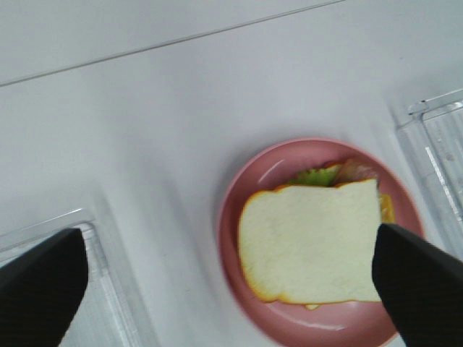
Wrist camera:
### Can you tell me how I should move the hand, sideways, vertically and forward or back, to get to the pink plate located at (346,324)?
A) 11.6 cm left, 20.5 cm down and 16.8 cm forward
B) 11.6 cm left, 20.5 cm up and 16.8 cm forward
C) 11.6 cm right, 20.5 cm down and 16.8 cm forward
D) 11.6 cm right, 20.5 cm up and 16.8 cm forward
C

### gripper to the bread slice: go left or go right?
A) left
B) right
B

